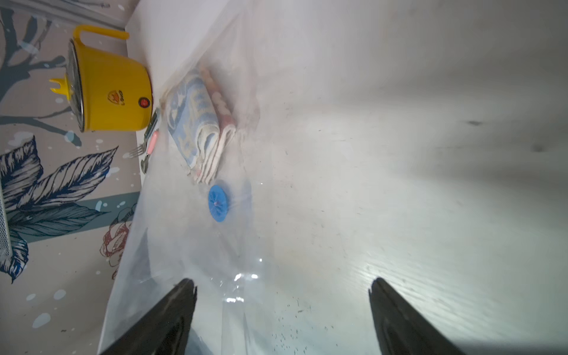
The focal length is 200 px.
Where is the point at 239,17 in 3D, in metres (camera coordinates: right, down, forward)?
(-0.052, -0.180, 0.243)

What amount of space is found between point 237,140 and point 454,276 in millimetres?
248

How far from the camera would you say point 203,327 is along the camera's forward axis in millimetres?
415

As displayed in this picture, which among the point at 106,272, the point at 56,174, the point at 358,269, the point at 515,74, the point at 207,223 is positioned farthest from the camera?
the point at 106,272

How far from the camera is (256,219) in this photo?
10.33 inches

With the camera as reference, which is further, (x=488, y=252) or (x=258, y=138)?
(x=258, y=138)

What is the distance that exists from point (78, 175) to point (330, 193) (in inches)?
28.60

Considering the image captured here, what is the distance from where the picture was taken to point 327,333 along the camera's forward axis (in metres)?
0.21

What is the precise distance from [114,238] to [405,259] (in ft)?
2.62

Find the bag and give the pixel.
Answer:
(184, 240)

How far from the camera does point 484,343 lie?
0.13 m

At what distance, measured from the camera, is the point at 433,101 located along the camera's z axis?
130mm

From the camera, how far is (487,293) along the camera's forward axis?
0.403ft

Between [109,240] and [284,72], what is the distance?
74.3 cm

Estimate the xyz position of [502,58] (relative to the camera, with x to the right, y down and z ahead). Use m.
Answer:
(0.121, -0.060, 0.109)

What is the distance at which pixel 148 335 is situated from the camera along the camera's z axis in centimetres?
6.4

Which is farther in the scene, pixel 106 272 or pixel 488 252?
pixel 106 272

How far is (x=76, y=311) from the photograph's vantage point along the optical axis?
580 mm
